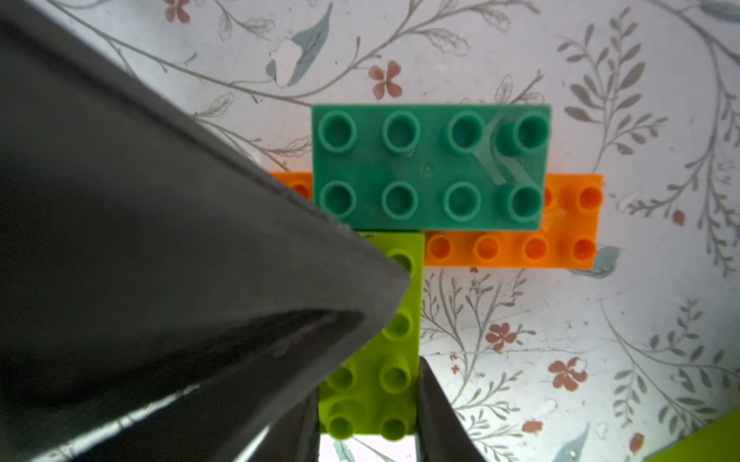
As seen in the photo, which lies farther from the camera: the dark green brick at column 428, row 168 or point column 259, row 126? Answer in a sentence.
The more distant is point column 259, row 126.
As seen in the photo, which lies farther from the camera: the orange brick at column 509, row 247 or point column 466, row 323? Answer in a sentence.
The more distant is point column 466, row 323.
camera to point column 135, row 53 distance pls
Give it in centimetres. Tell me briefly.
10.6 centimeters, roughly.
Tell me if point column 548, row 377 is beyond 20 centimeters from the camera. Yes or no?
no
